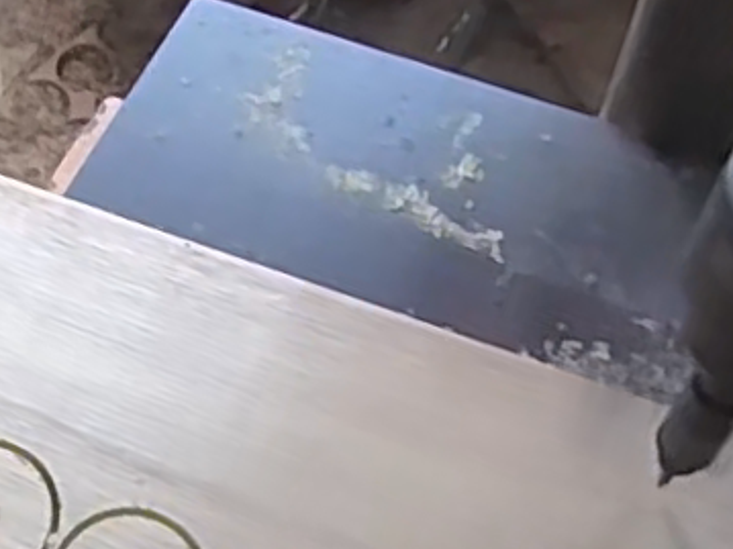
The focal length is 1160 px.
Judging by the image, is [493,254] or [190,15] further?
[190,15]

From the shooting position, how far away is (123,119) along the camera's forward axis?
0.522 m

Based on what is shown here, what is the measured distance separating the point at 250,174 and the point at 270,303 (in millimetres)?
77

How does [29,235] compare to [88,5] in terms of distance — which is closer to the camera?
[29,235]

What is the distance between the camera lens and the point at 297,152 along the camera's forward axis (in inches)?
20.63

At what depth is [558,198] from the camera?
1.704 feet

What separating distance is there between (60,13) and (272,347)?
2.601 feet

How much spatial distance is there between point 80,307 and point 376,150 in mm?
156

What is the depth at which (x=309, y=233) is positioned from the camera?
1.653 ft

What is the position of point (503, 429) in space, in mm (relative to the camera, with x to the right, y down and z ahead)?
(46, 54, 443)

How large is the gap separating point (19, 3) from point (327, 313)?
81.1 centimetres

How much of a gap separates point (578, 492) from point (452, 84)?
20.0 centimetres

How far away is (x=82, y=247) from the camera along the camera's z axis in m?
0.467

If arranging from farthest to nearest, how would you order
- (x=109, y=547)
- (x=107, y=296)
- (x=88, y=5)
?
(x=88, y=5)
(x=107, y=296)
(x=109, y=547)

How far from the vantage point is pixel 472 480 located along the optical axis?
1.424 feet

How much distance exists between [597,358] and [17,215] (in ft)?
0.776

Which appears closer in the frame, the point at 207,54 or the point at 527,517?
the point at 527,517

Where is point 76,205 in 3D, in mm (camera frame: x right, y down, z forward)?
(-121, -28, 477)

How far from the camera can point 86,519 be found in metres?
0.406

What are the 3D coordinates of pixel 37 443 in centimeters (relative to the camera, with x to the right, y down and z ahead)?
(-12.0, 6.3, 41.9)

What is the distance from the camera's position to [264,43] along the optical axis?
1.816 ft

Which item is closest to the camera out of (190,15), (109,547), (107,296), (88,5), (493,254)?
(109,547)

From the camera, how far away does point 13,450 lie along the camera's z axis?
0.416 metres
